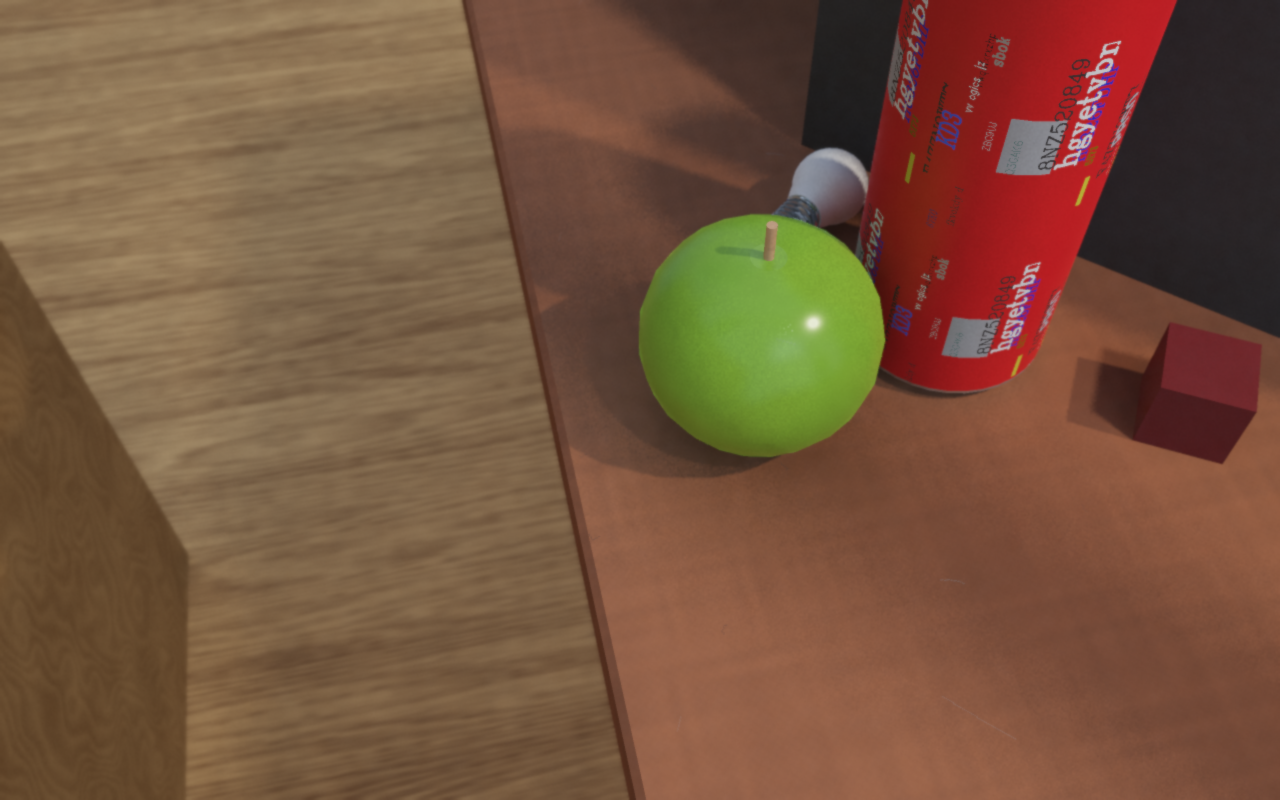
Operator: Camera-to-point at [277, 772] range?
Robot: approximately 104.4 centimeters
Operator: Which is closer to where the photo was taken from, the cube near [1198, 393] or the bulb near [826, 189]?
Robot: the cube
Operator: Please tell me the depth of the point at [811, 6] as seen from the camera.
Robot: approximately 42.8 centimeters
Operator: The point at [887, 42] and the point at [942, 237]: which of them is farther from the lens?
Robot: the point at [887, 42]
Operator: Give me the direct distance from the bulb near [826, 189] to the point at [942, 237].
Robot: approximately 7.2 centimeters
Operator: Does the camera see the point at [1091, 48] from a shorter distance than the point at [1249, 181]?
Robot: yes
